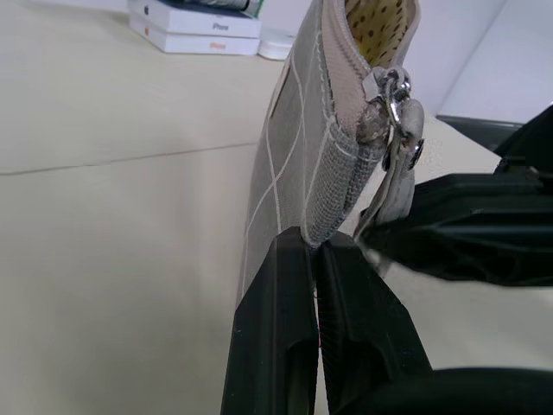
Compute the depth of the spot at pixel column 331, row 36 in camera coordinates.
Depth: 0.088 m.
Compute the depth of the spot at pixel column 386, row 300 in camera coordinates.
Depth: 0.065 m.
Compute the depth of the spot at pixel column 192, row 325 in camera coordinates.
Depth: 0.165 m.
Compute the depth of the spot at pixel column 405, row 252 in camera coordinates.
Depth: 0.101 m.
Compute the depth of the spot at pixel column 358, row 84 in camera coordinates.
Depth: 0.070 m.
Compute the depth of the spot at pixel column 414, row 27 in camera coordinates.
Depth: 0.119 m.
